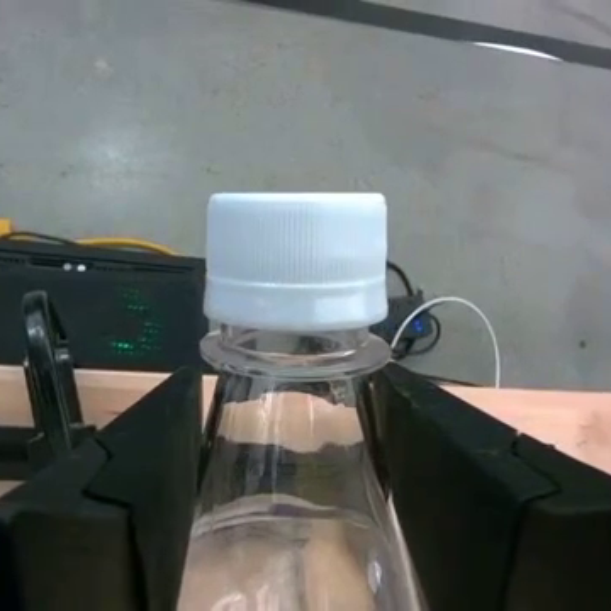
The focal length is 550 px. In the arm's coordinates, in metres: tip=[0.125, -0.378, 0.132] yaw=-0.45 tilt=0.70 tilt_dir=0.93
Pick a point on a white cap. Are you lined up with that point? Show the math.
White cap: at (296, 243)
Where the gripper would land if lowered vertically: (300, 394)
Gap right in the image ≈ -0.005 m
Gap up in the image ≈ 0.023 m
Image right, in the arm's axes = (cos(yaw), sin(yaw)) = (cos(-0.45), sin(-0.45)) = (0.900, -0.435)
Image up, in the arm's axes = (-sin(yaw), cos(yaw)) = (0.435, 0.900)
Move = gap right * image right + gap up * image up = -0.005 * (0.900, -0.435) + 0.023 * (0.435, 0.900) = (0.006, 0.023) m
Goal = tip + move = (0.125, -0.378) + (0.006, 0.023) = (0.131, -0.355) m
Length of the move = sqrt(0.006^2 + 0.023^2) = 0.024 m
Lined up (within 0.02 m)? 0.024 >= 0.02, so no
